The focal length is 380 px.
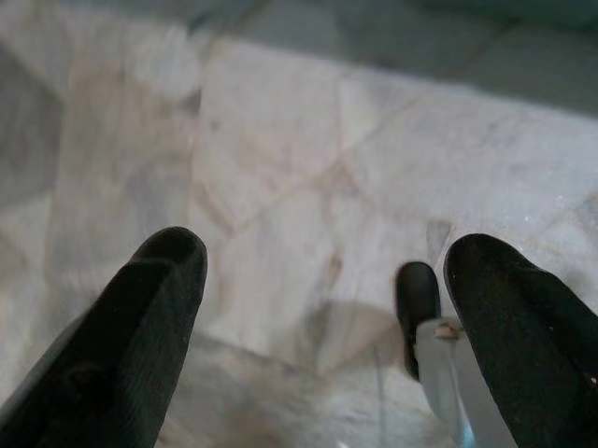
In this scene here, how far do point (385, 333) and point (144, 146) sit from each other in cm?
60.0

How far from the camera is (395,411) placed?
64.2 cm

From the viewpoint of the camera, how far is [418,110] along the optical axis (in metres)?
0.656

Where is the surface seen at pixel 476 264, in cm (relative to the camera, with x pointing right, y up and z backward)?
(4.1, -1.0, -8.9)

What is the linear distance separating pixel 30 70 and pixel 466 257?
1105 mm

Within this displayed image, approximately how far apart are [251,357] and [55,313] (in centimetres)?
46.6

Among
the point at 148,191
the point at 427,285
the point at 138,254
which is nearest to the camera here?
the point at 138,254

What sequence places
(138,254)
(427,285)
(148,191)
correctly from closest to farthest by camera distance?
(138,254) → (427,285) → (148,191)

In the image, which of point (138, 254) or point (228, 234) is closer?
point (138, 254)

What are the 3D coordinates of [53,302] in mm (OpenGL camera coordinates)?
(-544, -173, -831)

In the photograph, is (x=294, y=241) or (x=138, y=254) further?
(x=294, y=241)

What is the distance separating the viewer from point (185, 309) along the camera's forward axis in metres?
0.085

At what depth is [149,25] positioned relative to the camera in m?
0.823

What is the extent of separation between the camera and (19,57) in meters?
0.894

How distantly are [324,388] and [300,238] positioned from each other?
0.884 feet

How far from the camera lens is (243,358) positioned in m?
0.707

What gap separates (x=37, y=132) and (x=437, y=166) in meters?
0.880

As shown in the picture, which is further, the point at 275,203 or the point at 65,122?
the point at 65,122

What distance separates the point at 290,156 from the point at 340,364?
1.261ft

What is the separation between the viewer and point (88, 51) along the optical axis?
856mm

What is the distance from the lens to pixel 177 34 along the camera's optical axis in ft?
2.590

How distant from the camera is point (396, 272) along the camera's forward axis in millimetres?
652

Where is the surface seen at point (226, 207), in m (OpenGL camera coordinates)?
(-0.143, 0.032, -0.726)
